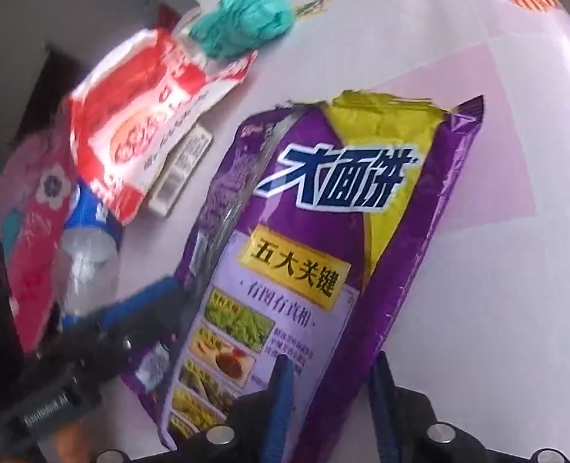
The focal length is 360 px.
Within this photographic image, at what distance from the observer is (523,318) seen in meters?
0.10

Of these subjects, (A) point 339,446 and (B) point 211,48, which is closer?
(A) point 339,446

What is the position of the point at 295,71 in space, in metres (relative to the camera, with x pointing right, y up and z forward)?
(0.005, 0.121, 0.255)

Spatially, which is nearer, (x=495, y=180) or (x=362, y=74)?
(x=495, y=180)

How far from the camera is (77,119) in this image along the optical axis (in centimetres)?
25.7

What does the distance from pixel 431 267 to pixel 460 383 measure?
1.77 inches

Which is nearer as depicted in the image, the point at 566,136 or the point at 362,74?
the point at 566,136

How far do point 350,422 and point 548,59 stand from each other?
0.19 meters

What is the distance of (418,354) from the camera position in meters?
0.12

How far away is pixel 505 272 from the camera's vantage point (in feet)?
0.35

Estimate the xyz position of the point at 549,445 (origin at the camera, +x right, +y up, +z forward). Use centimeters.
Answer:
(8.0, -6.3, 7.3)

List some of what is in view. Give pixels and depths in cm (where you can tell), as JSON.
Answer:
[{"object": "purple noodle packet", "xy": [323, 268]}, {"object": "table", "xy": [546, 257], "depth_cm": 9.9}]

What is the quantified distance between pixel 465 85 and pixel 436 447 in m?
0.16

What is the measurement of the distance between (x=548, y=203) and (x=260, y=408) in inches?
4.66

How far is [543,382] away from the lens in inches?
3.30

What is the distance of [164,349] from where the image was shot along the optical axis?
17.0 centimetres

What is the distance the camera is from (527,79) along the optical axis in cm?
12.9

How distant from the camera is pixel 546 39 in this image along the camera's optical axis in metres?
0.13
